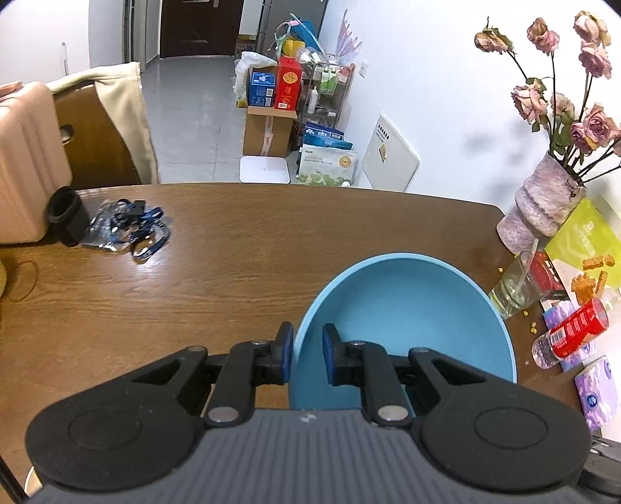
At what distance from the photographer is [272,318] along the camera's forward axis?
35.2 centimetres

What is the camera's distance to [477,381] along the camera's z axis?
71 mm

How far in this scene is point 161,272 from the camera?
1.165ft

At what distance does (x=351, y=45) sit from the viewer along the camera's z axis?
1.549m

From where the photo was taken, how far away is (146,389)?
0.204ft

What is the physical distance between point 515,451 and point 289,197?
48.9 centimetres

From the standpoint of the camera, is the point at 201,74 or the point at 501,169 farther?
the point at 201,74

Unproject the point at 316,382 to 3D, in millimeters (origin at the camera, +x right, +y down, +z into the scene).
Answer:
(3, 69, 150)

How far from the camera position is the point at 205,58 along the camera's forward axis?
3.322m

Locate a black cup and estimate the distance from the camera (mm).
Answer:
[68, 215], 305 mm

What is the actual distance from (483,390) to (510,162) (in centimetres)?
82.6

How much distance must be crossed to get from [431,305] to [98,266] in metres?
0.412

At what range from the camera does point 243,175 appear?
1.667m

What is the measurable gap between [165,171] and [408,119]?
1.435 metres

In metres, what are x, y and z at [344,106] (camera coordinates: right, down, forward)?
(0.226, -1.009, 1.737)

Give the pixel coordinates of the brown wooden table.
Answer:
(233, 252)

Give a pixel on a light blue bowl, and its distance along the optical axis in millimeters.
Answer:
(404, 330), 198 millimeters

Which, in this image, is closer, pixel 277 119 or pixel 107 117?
pixel 107 117

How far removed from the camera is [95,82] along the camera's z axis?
384mm

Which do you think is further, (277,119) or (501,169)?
(277,119)
